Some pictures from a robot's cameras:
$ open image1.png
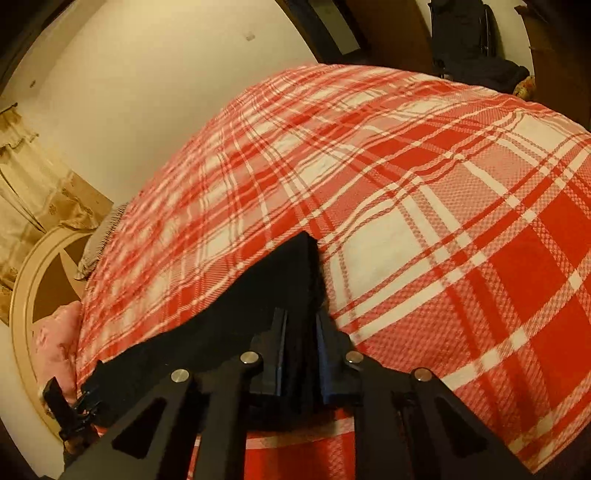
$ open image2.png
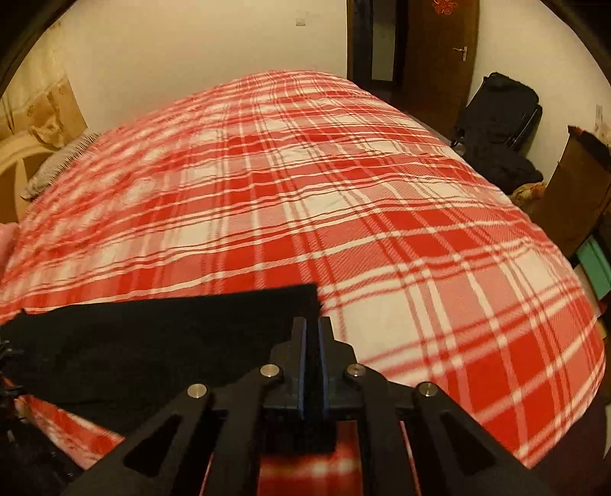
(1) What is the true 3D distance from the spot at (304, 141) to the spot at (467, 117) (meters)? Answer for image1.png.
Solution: 0.247 metres
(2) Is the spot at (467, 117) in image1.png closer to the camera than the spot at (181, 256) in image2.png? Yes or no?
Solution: yes
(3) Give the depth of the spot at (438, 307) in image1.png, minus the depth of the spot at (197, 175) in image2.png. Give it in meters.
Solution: -0.280 metres
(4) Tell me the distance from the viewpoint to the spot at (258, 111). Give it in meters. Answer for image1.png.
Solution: 0.622 metres
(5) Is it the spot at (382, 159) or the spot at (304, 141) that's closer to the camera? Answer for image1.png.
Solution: the spot at (382, 159)
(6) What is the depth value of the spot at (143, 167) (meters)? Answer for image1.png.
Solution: 1.801 metres
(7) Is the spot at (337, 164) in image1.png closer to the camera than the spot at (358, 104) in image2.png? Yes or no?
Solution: yes
